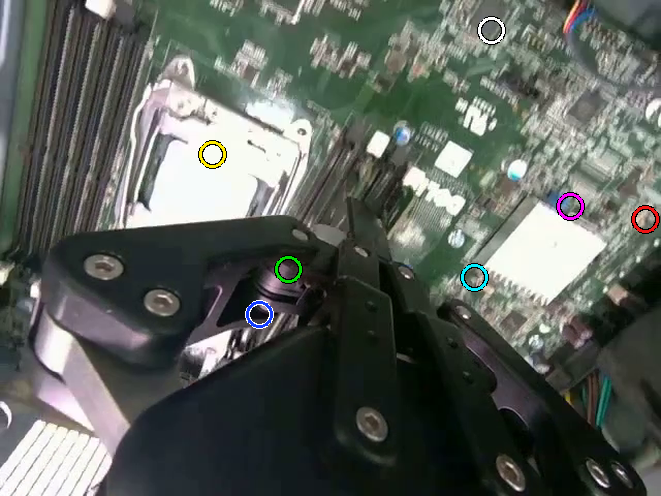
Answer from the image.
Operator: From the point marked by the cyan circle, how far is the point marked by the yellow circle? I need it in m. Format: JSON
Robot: {"answer_m": 0.146}
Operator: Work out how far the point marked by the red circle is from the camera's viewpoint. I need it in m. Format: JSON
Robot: {"answer_m": 0.198}
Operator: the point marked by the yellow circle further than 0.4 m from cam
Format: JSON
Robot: {"answer": false}
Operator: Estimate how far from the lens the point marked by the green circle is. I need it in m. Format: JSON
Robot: {"answer_m": 0.111}
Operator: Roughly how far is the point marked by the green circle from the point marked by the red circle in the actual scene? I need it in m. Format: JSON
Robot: {"answer_m": 0.188}
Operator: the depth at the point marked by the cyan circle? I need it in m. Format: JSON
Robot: {"answer_m": 0.218}
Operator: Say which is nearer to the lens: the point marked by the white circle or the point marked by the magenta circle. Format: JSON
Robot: {"answer": "point marked by the white circle"}
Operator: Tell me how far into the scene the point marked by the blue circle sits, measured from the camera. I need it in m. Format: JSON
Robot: {"answer_m": 0.106}
